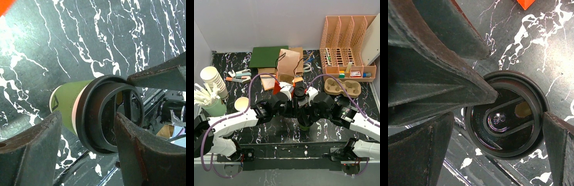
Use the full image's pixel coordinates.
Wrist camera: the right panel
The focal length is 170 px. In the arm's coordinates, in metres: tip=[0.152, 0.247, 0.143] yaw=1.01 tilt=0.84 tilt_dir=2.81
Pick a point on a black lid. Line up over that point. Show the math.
Black lid: at (511, 128)
Where the gripper would land: (497, 113)
Gap right in the picture ≈ 0.012 m
Gap up in the picture ≈ -0.014 m
Picture right, in the arm's axes = (cos(yaw), sin(yaw)) = (cos(1.01), sin(1.01)) = (0.532, 0.847)
Picture up, in the arm's axes = (-sin(yaw), cos(yaw)) = (-0.847, 0.532)
Move = gap right × picture right + gap up × picture up = 0.012 × (0.532, 0.847) + (-0.014) × (-0.847, 0.532) = (0.018, 0.003) m
Target = tip + move = (0.152, 0.247) + (0.018, 0.003) = (0.170, 0.250) m
Distance to move = √(0.018² + 0.003²) = 0.018 m
Lined up before moving (within 0.02 m)? 0.018 < 0.02, so yes
